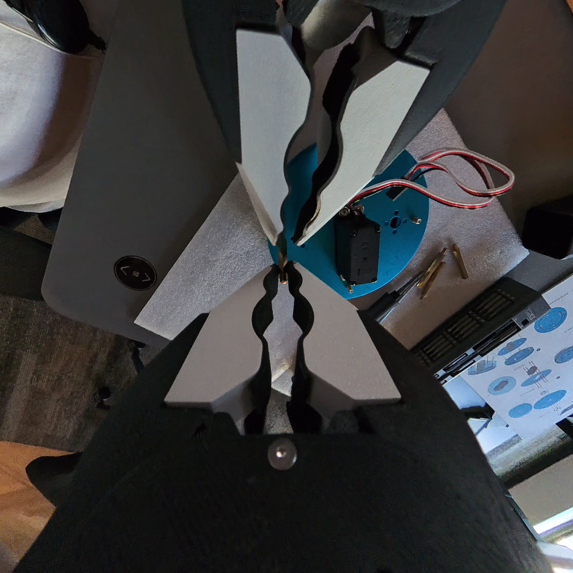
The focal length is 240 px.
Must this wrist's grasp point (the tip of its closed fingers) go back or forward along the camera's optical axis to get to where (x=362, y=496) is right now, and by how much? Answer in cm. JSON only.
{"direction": "back", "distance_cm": 10.9}

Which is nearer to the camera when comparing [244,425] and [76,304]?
[76,304]

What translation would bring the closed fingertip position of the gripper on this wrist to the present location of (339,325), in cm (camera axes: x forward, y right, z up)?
(-6.4, 2.1, -2.8)

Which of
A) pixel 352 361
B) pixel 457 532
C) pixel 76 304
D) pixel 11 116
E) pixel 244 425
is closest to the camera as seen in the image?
pixel 457 532

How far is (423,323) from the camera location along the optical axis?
0.942 ft

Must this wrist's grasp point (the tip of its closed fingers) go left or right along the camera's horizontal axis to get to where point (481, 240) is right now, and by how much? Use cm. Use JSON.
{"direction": "right", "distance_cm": 19.9}

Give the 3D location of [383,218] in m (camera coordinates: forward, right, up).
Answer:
(0.176, 0.071, 0.050)

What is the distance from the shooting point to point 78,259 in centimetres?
20.7

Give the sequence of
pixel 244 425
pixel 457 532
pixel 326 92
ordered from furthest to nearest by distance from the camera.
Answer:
pixel 244 425
pixel 326 92
pixel 457 532

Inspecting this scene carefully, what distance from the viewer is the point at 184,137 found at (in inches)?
6.89

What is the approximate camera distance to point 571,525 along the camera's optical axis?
2043 mm

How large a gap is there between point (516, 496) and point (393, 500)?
3.551 metres

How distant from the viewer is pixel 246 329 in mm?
87

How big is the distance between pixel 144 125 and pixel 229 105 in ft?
0.415

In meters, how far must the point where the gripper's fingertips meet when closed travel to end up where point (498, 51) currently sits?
0.220

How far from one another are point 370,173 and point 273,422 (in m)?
1.647

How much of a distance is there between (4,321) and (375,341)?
4.915 feet

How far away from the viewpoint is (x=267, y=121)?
0.090m

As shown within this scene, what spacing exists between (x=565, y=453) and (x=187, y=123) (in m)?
3.524

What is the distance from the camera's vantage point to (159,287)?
0.225 m

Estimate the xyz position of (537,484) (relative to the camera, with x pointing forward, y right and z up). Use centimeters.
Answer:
(213.8, 223.1, -176.1)

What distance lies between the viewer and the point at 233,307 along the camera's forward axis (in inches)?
3.85

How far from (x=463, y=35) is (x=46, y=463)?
1.244m

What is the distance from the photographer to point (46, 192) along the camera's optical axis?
0.227 meters

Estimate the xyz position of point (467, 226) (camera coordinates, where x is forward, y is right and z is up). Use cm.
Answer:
(23.4, 17.6, 5.8)

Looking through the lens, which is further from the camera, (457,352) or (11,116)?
(457,352)

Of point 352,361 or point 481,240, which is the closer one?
point 352,361
